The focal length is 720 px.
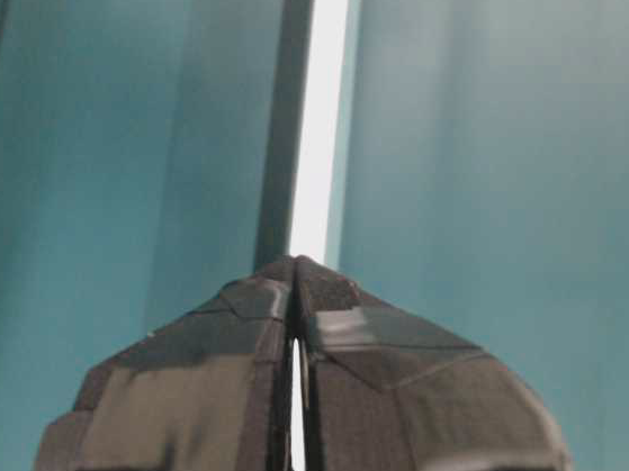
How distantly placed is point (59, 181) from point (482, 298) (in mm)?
231

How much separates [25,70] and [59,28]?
1.18 inches

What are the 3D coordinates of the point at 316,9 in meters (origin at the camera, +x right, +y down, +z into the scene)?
(0.001, -0.127, 0.403)

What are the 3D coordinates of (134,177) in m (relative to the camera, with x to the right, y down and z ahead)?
(-0.095, -0.031, 0.375)

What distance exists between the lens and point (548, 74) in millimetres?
410

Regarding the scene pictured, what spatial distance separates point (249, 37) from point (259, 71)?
21 mm

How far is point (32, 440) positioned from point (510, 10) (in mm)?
349

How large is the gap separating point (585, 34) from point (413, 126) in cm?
11.9

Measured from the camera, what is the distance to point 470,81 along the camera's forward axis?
40.6cm

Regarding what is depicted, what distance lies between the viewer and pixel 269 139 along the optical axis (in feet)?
1.27

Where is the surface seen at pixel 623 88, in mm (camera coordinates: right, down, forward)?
(177, -84, 412)

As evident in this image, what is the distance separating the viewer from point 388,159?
15.42 inches

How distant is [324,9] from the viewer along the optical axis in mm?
404

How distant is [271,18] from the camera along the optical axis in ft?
1.32

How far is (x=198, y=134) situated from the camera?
38.3cm

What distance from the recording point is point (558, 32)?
1.367ft

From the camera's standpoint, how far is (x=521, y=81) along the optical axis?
0.41 meters

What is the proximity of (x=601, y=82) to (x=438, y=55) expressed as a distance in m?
0.10
